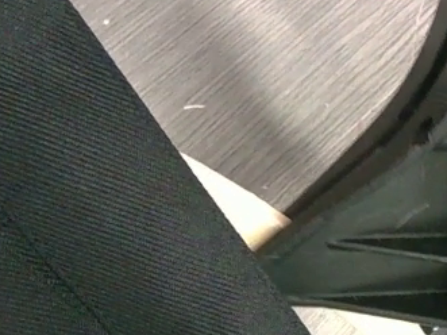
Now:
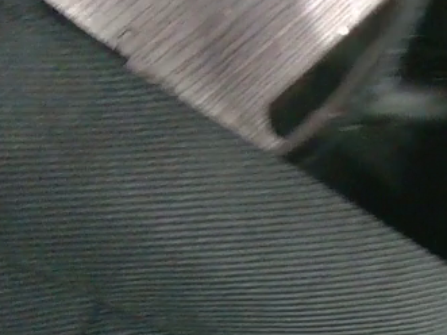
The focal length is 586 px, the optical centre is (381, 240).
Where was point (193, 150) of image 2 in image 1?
moved
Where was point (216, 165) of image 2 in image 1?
moved
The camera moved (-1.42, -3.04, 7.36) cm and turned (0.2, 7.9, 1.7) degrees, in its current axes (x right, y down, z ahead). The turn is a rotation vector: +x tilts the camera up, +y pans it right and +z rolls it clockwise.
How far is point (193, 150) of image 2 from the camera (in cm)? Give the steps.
Same point in image 1: it moved, so can't triangulate
Estimated depth ≈ 8.5 cm
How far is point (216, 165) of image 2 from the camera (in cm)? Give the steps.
Same point in image 1: it moved, so can't triangulate
Estimated depth ≈ 8.5 cm
